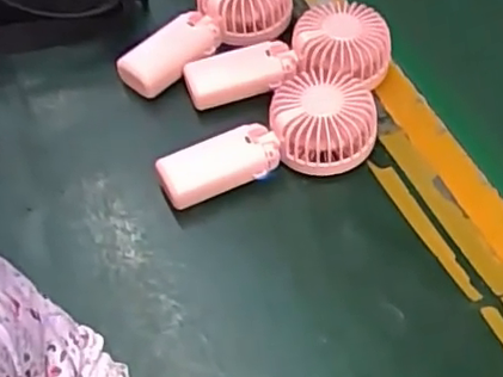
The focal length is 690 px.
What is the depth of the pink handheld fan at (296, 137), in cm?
55.7
